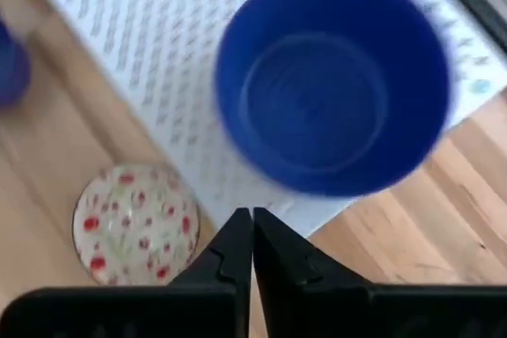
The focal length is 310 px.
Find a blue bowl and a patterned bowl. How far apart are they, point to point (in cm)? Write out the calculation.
Blue bowl: pixel (334, 89), depth ~ 19.3 cm
Patterned bowl: pixel (135, 218), depth ~ 34.1 cm
Difference across the image ~ 19.8 cm
Depth difference = 34.1 - 19.3 = 14.8 cm
Distance = sqrt(difference across the image**2 + depth difference**2) = sqrt(19.8**2 + 14.8**2) = 24.7 cm
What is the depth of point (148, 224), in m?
0.34
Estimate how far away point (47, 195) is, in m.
0.35
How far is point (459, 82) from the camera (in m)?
0.20
